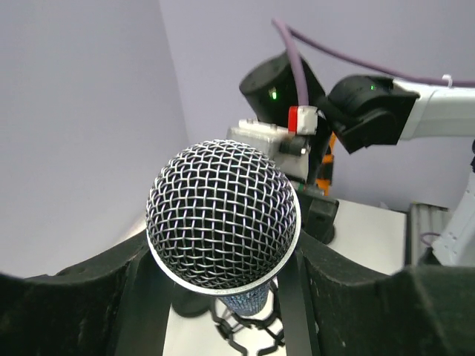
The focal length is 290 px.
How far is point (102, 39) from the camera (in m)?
0.651
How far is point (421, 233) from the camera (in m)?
0.760
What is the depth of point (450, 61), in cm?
61.3
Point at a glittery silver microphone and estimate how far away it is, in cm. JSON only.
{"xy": [223, 218], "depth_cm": 8.6}
